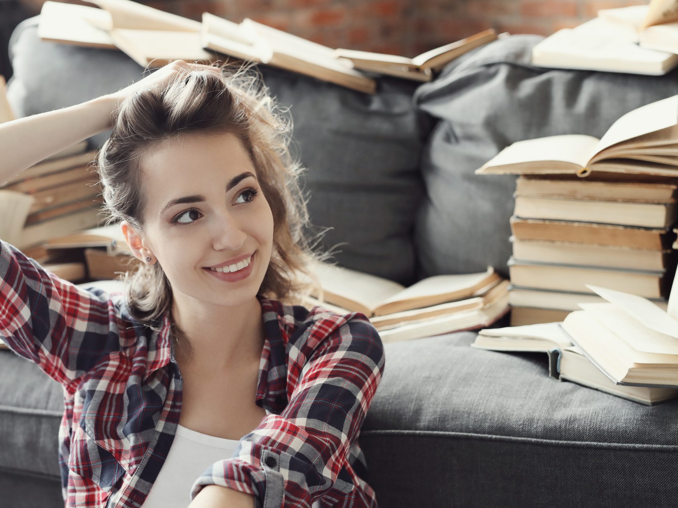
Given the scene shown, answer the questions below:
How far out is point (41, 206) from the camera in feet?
5.47

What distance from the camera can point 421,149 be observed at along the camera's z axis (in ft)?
5.43

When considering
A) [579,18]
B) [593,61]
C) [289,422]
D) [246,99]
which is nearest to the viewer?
[289,422]

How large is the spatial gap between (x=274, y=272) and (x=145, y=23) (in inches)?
33.0

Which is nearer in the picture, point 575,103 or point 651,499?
point 651,499

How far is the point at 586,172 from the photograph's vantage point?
4.31 feet

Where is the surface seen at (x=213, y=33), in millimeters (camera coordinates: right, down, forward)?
(-262, -461, 1687)

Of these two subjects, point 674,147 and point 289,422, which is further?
point 674,147

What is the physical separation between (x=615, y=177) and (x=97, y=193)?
42.0 inches

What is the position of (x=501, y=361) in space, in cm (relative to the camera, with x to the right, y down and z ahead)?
(25, 17, 127)

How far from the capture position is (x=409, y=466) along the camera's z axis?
1.16 metres

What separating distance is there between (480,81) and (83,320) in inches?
34.5

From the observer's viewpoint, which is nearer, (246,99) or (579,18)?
(246,99)

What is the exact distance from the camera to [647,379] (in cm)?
105

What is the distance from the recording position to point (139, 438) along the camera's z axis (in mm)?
1023

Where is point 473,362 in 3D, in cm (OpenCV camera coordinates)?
(21, 17, 127)

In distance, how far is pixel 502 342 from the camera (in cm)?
131

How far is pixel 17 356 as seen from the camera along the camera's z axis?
1.45 metres

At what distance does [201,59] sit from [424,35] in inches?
79.2

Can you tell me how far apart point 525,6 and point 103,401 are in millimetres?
2281

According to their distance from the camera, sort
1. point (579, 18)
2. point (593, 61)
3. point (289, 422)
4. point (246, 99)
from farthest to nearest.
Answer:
point (579, 18) > point (593, 61) > point (246, 99) > point (289, 422)

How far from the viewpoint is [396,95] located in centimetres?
167

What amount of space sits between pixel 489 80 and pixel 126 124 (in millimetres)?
790
